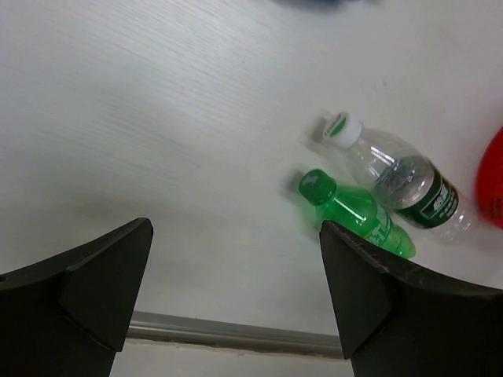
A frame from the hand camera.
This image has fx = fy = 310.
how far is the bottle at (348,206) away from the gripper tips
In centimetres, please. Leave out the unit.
17.4

